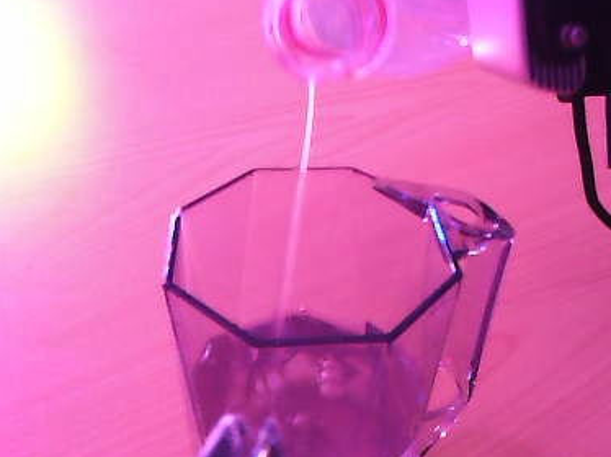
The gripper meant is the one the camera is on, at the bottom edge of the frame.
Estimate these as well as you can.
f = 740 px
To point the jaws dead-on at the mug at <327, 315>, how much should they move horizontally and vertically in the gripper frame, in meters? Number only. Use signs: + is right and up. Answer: (0.009, -0.094)
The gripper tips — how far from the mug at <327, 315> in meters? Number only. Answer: 0.162
